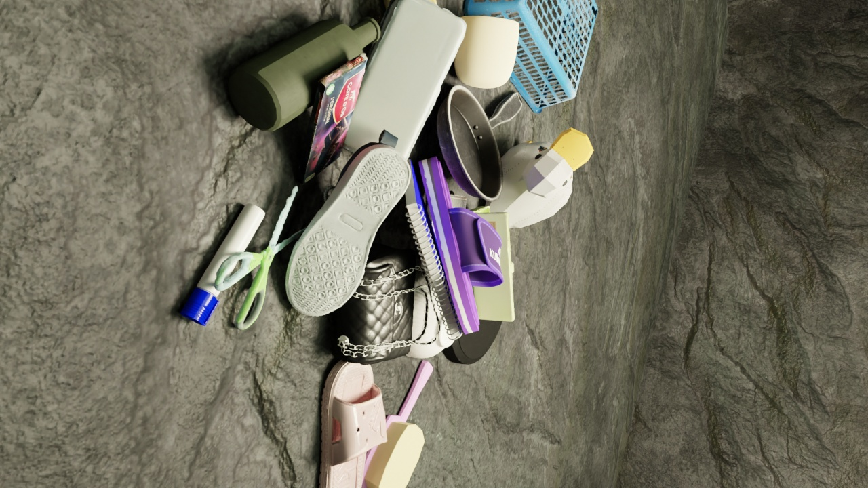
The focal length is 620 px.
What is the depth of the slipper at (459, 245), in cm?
88.1
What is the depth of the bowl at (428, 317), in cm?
99.4
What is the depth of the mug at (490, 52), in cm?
97.4
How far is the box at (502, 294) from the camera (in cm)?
106.1
